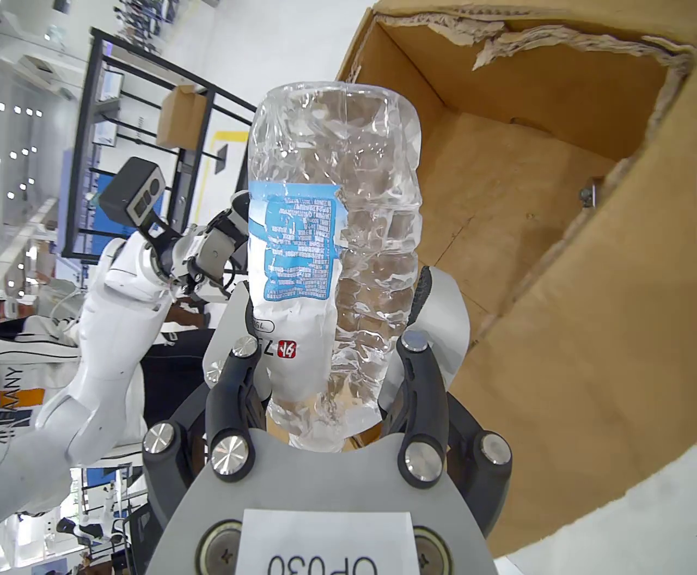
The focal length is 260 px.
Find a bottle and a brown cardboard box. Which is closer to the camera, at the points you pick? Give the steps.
Bottle: at (354, 138), depth ≈ 10.1 cm
Brown cardboard box: at (182, 112), depth ≈ 96.6 cm
Comparison: 10.1 < 96.6
Answer: bottle
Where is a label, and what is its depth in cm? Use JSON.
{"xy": [279, 542], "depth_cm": 4.4}
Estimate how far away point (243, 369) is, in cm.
8.0
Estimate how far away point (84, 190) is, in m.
0.856
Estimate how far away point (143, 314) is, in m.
0.376
